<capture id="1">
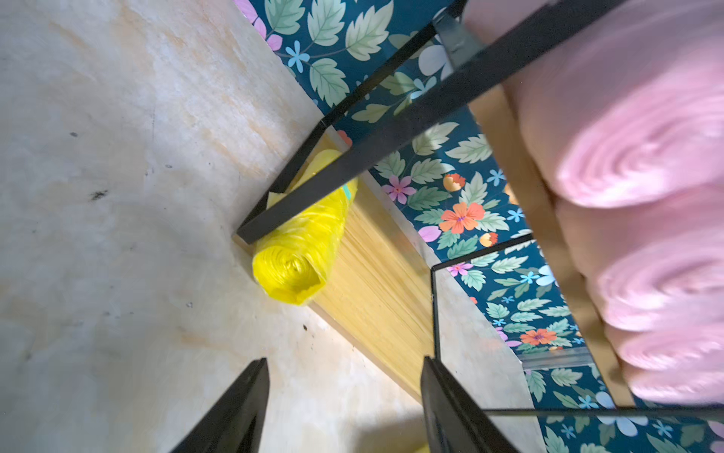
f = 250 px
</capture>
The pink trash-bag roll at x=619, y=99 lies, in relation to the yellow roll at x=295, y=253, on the right side of it in the image.
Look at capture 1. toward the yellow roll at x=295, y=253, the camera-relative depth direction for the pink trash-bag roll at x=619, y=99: farther
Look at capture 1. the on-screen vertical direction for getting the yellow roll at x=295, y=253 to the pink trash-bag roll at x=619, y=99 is up
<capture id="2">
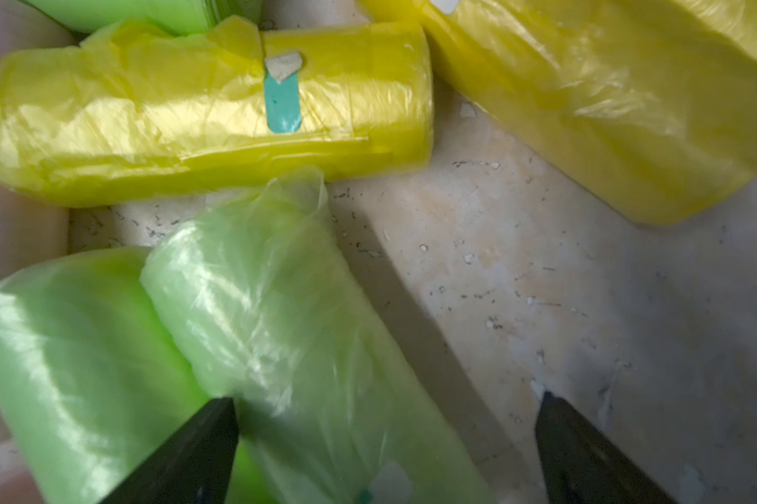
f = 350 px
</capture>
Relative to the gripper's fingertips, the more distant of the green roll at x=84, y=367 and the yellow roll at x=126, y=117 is the yellow roll.
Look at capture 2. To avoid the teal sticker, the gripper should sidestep right.
